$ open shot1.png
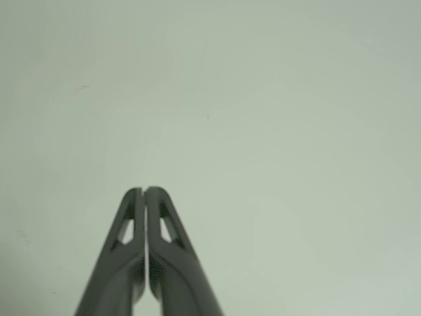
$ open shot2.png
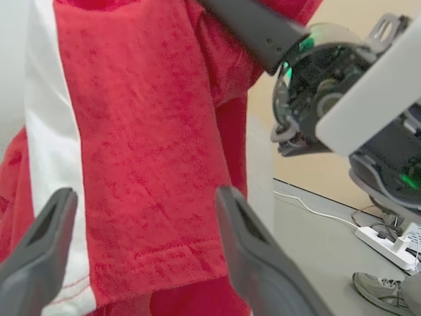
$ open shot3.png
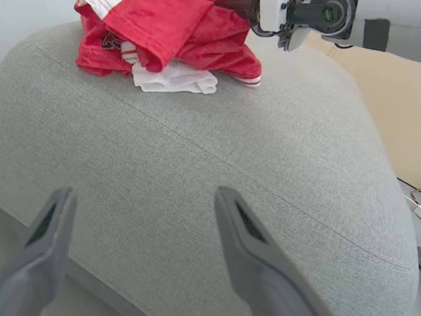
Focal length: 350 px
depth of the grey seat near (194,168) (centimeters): 35.0
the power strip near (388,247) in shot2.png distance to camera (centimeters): 142.7
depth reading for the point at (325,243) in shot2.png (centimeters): 138.6
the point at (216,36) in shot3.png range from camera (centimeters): 38.5
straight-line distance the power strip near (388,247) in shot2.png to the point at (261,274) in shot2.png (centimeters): 153.4
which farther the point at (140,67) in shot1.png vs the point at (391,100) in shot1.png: point at (391,100) in shot1.png
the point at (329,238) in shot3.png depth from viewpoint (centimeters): 35.4
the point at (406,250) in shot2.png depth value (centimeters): 145.3
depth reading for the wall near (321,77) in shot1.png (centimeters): 66.4
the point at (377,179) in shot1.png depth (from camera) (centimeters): 77.6
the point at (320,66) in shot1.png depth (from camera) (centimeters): 65.4
